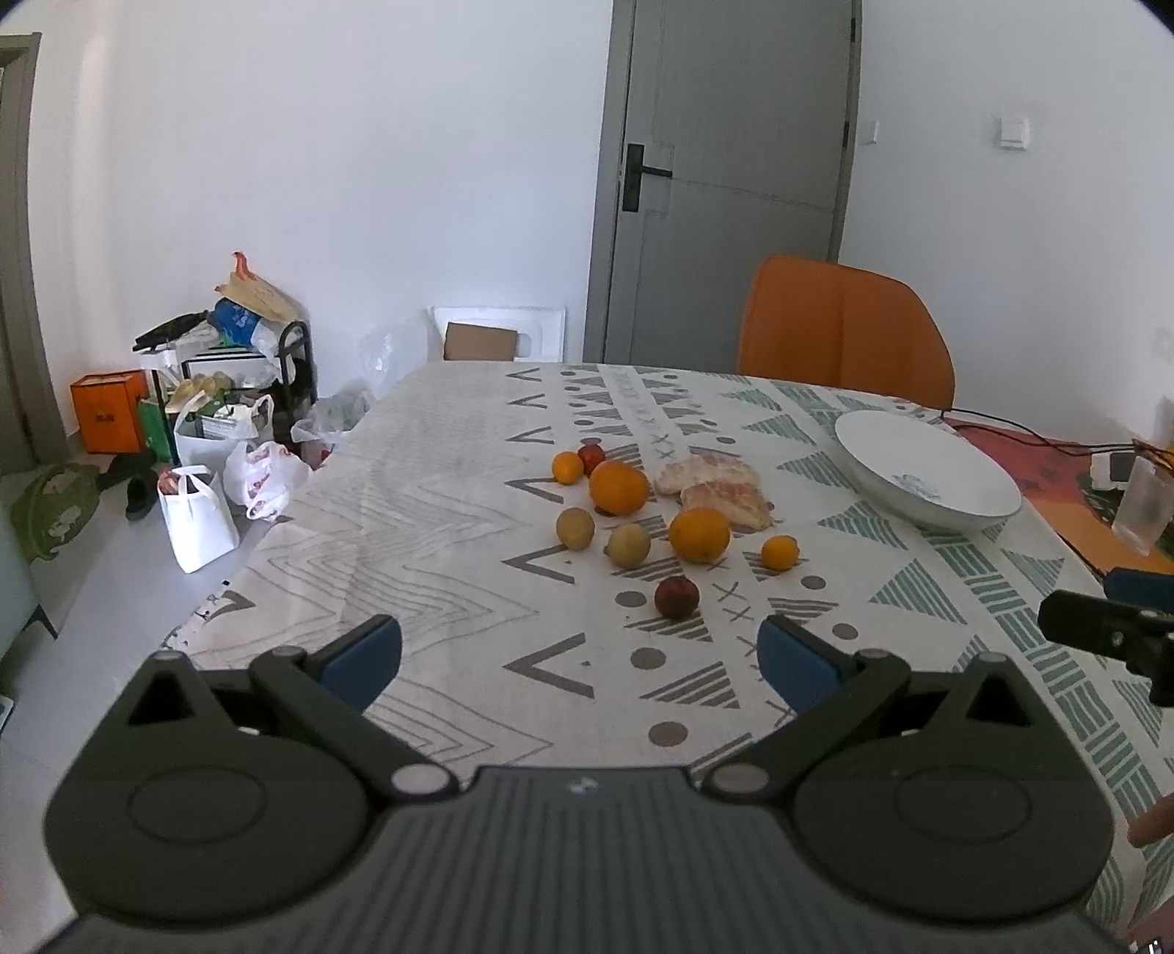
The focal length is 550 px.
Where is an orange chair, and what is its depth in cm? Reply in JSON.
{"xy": [843, 330], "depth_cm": 92.4}
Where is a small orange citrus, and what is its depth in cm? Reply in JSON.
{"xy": [779, 553], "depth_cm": 34.3}
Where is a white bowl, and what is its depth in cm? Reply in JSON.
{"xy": [926, 470], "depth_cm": 48.4}
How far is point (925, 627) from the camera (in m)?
0.302
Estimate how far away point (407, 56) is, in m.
1.300
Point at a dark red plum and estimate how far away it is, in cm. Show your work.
Position in the image: (676, 596)
Endpoints: (676, 575), (676, 621)
Apparent span = 621 - 575 = 46 px
Physical span ~ 2.7 cm
Depth = focal length * physical span / apparent span = 550 * 2.7 / 46 = 32.3 cm
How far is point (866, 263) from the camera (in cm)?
152.7
